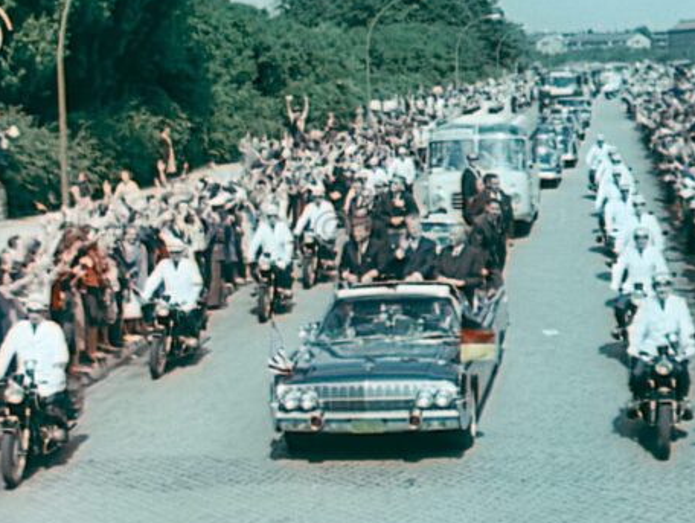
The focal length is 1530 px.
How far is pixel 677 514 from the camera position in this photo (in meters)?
12.1

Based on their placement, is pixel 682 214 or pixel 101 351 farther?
pixel 682 214

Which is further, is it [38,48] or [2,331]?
[38,48]

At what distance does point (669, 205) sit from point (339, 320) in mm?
23692

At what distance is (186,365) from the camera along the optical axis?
19572 millimetres

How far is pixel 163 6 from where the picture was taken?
4683cm

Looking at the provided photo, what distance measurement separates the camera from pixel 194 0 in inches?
2109

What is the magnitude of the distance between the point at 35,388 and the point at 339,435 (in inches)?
114

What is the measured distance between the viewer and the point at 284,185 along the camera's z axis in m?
32.0

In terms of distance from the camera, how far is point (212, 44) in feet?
184

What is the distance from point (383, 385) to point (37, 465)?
3443 mm

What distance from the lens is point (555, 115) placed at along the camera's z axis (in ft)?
217

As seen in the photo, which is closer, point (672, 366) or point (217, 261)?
point (672, 366)

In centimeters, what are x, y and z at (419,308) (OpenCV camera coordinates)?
(74, 48, 1552)

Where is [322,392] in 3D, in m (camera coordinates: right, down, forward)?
(-0.23, 1.18, 13.69)

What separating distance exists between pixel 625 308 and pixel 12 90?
2596 centimetres

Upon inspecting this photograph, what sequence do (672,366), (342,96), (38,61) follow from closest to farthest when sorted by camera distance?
(672,366), (38,61), (342,96)

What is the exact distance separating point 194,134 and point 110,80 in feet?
22.7

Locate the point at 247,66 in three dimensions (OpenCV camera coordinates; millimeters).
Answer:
(-3986, -7782, 61257)

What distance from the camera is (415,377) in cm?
1371

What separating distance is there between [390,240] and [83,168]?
21.6m

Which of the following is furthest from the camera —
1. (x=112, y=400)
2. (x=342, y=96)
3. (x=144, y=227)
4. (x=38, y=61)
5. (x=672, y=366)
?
(x=342, y=96)

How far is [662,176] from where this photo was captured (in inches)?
1692
